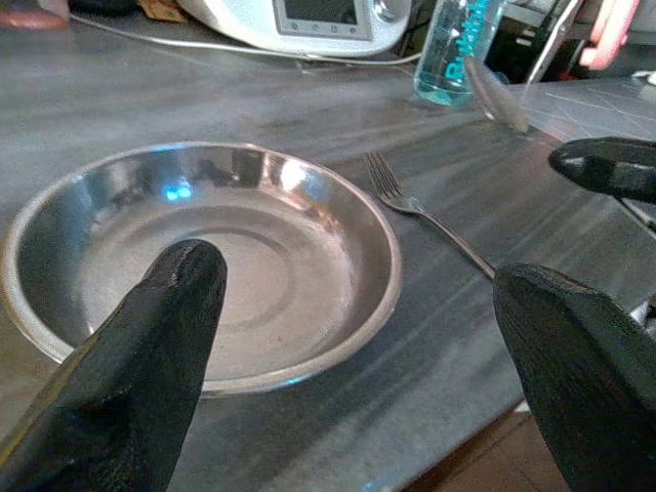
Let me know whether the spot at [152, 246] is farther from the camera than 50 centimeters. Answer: No.
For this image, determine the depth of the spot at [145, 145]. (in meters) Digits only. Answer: 0.279
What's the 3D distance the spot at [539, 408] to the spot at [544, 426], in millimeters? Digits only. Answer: 3
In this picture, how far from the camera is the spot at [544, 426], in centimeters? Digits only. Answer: 7.9
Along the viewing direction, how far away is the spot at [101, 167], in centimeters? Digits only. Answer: 19.8
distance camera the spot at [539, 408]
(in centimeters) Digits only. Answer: 8.0
